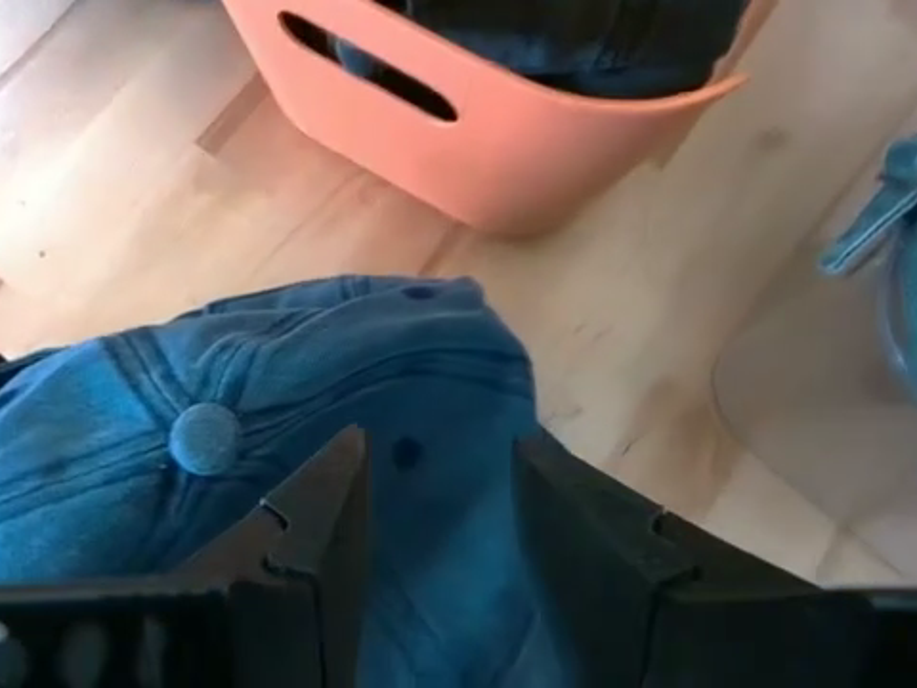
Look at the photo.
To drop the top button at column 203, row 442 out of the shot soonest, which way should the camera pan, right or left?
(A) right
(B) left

(A)

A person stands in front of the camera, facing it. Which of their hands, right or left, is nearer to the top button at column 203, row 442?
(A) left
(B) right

(B)

